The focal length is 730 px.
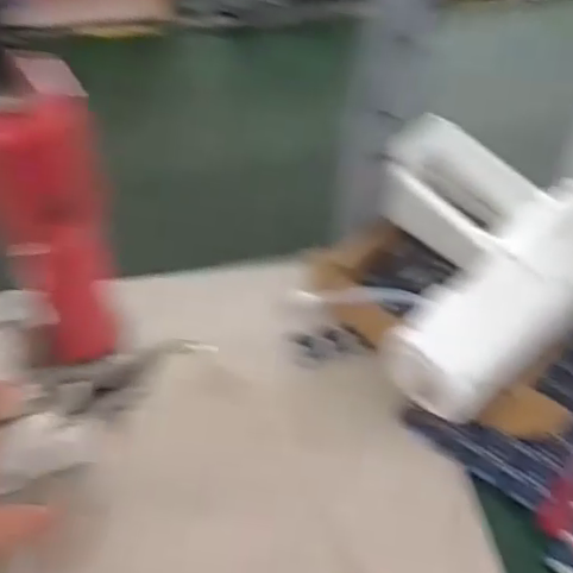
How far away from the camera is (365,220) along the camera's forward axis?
0.614 m

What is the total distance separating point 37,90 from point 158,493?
32.0 centimetres

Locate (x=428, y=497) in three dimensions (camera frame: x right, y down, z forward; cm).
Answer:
(9.4, 14.0, 49.8)

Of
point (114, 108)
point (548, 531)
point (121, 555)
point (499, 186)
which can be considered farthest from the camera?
point (114, 108)

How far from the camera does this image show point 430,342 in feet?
1.594

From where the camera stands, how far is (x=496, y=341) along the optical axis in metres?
0.488

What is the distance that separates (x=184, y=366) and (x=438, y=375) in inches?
6.57

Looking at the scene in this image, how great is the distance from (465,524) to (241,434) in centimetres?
15.9

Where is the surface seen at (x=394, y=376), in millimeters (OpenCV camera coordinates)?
(72, 60, 499)

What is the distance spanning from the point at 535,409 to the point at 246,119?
51.6 centimetres

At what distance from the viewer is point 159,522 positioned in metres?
0.478

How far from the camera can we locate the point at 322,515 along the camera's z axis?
49.7cm

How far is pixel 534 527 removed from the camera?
1.706 feet

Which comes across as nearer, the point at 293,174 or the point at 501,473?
the point at 501,473

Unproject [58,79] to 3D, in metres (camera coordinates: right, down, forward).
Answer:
(-0.074, -0.068, 0.236)

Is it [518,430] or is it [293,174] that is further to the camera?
[293,174]

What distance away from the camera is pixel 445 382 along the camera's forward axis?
0.475m

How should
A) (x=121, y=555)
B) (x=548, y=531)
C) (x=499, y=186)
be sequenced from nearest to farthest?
(x=121, y=555), (x=548, y=531), (x=499, y=186)

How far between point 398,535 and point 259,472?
0.100 metres

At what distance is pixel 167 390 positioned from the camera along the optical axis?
492 millimetres

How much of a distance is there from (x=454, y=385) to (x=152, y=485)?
0.673 feet

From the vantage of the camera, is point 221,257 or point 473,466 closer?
point 473,466

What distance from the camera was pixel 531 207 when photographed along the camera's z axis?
1.870 ft
